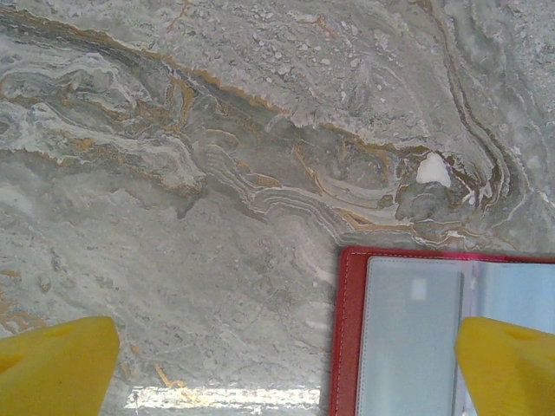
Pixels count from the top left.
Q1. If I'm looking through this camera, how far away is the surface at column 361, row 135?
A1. 176 millimeters

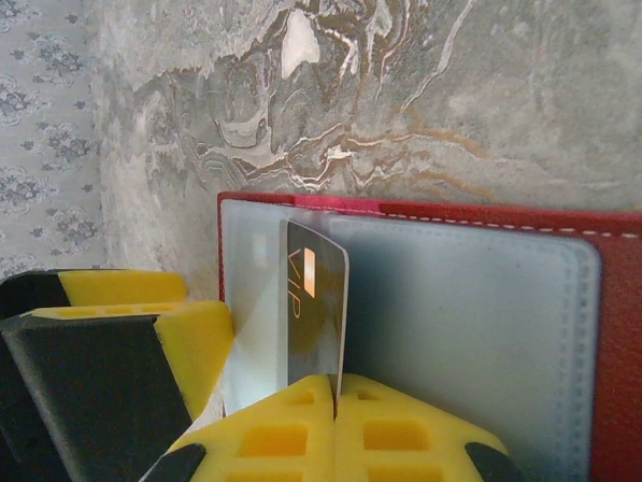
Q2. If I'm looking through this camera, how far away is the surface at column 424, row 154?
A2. 84 millimeters

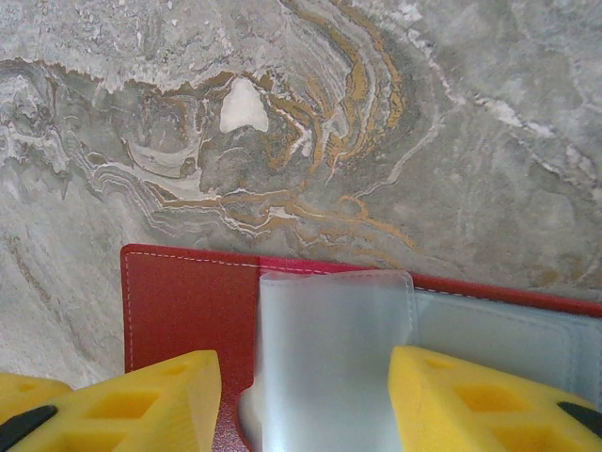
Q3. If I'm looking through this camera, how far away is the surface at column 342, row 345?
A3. 103 millimeters

